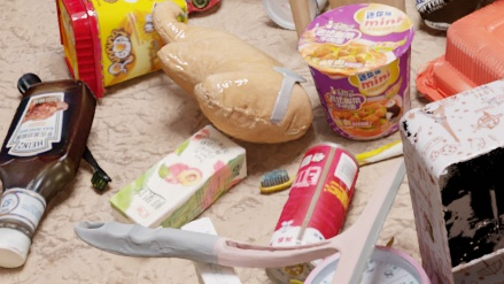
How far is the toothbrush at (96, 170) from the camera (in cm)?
107.3
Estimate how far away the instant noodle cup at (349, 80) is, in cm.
101.8
